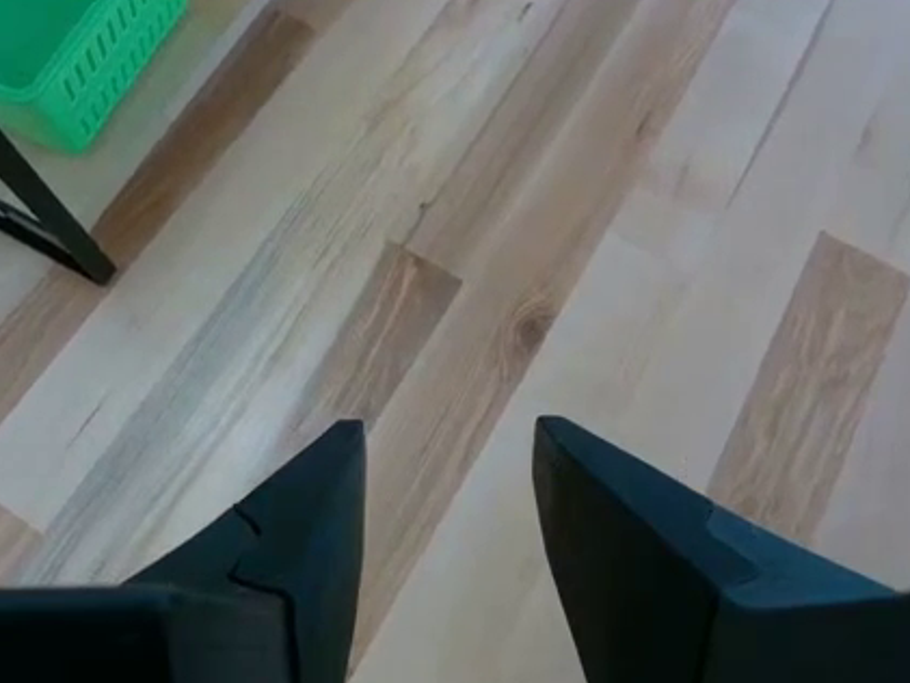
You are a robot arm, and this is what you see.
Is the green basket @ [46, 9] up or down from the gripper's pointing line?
up
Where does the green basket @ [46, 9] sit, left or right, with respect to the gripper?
left
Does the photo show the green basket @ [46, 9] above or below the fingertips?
above
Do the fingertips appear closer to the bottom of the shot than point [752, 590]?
no
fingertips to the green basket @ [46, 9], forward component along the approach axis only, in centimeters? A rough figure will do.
about 26 cm
